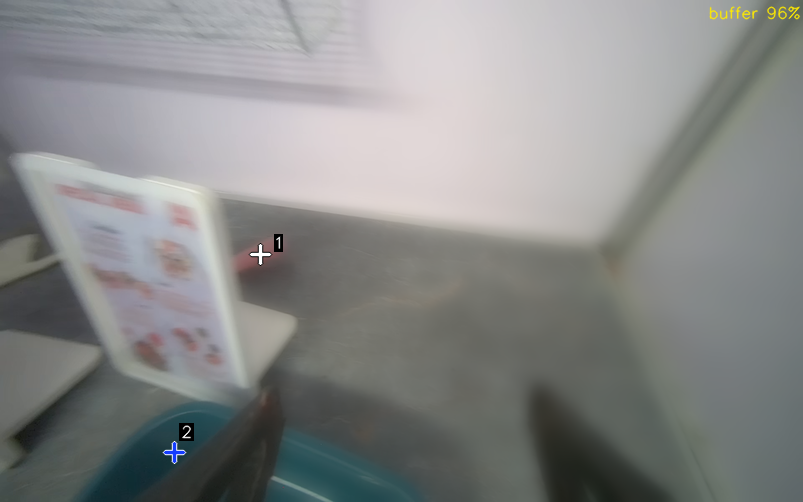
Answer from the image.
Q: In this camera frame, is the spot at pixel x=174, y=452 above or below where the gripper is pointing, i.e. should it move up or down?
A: down
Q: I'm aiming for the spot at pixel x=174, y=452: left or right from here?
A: left
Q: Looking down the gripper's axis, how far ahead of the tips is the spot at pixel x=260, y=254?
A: 28.7 cm
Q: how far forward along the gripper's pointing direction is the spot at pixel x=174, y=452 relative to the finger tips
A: 6.7 cm
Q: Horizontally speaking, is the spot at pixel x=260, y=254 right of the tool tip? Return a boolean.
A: false
